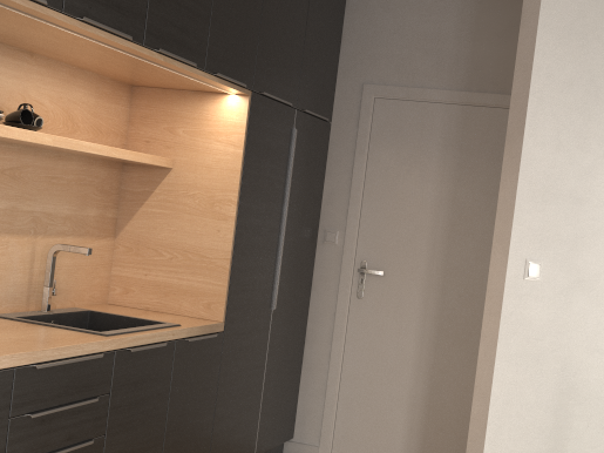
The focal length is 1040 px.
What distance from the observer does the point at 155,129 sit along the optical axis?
15.8 feet

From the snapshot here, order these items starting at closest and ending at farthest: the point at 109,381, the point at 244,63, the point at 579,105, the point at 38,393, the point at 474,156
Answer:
the point at 38,393
the point at 109,381
the point at 579,105
the point at 244,63
the point at 474,156

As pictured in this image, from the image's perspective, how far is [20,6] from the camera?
3.03 metres

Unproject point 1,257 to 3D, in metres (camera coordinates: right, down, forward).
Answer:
(-1.17, 0.12, 4.04)

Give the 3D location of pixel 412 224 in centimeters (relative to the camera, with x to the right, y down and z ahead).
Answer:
(60, -1, 566)

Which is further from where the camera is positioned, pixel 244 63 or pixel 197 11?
pixel 244 63

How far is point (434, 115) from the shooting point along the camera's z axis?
564 cm

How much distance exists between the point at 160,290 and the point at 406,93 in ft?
6.00

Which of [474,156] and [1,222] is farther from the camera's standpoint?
[474,156]

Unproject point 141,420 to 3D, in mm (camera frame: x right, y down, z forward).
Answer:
(-623, 753, 4020)

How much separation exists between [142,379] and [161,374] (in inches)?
6.3

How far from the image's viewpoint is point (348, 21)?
5.82 metres

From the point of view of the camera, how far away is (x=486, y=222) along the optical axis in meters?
5.53

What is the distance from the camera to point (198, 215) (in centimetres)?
473

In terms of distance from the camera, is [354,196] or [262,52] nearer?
[262,52]

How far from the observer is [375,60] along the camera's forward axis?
5.76m

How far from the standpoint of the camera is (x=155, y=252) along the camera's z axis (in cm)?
480

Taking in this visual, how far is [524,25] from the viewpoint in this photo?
3.98 meters

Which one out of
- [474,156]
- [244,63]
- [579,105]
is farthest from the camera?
[474,156]

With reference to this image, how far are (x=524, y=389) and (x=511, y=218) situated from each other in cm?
66

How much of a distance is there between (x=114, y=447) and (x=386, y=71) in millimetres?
2786

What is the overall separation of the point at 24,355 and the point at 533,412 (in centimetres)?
196

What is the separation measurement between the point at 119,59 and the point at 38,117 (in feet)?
1.25
